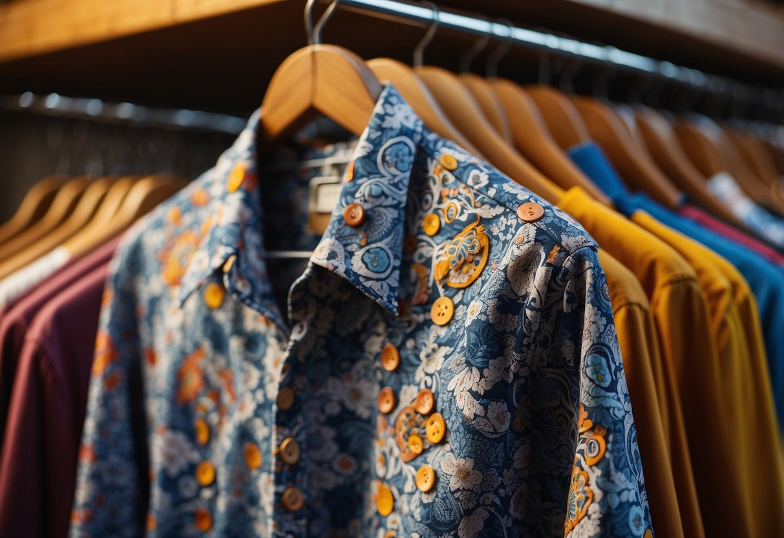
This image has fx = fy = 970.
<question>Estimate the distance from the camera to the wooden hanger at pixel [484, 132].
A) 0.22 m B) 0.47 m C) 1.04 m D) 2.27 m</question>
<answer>C</answer>
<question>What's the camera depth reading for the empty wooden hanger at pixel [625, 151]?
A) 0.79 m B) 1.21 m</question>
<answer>B</answer>
